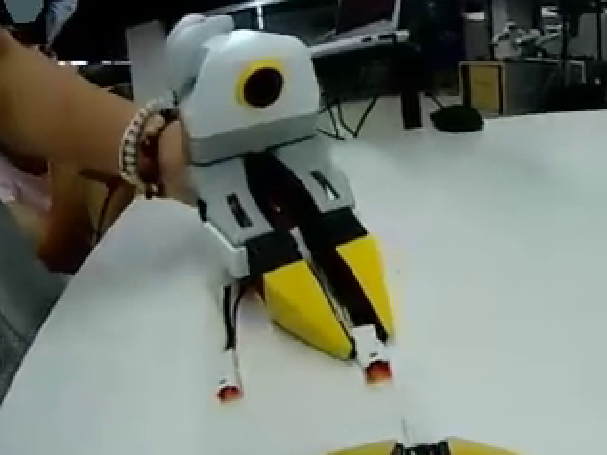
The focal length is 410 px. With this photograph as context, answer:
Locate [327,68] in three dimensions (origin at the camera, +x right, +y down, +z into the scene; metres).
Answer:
(0.025, -0.233, 0.562)

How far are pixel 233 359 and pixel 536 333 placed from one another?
0.139 m

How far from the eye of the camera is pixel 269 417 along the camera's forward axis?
0.485 ft

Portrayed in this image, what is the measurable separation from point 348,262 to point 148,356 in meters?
0.122

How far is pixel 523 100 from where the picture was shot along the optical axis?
4.240 m

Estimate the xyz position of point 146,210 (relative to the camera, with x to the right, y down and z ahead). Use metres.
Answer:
(-0.201, -0.025, 0.488)

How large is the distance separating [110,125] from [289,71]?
17.2cm

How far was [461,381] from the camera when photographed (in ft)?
0.459

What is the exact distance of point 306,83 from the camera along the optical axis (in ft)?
0.701

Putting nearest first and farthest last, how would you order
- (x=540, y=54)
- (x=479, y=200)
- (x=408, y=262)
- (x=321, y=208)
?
1. (x=321, y=208)
2. (x=408, y=262)
3. (x=479, y=200)
4. (x=540, y=54)

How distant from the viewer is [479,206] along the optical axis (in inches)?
11.29

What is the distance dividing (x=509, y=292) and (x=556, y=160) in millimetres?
266

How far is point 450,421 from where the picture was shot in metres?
0.124

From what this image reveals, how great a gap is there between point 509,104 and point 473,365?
5.004 meters

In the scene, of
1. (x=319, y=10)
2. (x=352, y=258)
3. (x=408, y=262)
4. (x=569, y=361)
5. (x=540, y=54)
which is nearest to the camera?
(x=569, y=361)

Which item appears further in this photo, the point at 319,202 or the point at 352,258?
the point at 319,202

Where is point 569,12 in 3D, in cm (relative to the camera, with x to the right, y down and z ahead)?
(312.9, -290.6, 381.2)

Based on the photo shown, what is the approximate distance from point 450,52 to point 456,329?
586.0 cm

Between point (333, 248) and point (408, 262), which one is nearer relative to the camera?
point (333, 248)

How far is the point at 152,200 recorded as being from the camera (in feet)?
1.722

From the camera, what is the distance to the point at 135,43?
18.645 feet

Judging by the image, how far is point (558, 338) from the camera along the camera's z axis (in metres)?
0.143

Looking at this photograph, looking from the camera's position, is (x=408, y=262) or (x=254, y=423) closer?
(x=254, y=423)
